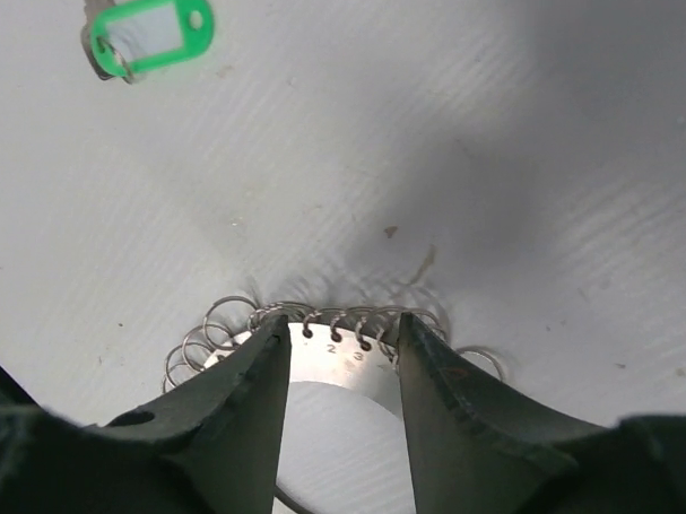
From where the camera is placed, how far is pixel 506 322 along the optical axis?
16.2 centimetres

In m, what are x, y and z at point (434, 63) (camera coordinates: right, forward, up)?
(0.027, 0.142, 0.056)

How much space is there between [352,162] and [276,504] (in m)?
0.172

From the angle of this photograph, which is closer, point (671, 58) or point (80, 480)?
point (80, 480)

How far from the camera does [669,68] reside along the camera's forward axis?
0.403 feet

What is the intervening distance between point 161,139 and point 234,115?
0.034 m

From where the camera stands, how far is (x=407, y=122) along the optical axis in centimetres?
15.0

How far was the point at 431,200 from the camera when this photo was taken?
0.156 m

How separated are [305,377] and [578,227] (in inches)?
4.55

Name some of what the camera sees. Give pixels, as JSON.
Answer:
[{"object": "keyring", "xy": [337, 346]}]

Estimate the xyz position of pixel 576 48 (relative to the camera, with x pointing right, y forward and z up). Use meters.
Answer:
(0.062, 0.128, 0.055)

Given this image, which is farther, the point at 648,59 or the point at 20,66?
the point at 20,66

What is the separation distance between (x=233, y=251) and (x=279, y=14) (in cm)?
8.6

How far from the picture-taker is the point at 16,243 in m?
0.234

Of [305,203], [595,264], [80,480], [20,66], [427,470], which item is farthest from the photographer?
[20,66]

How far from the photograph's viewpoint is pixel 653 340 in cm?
14.8

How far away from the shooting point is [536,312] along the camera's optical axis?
0.516ft

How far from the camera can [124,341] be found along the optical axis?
0.762ft
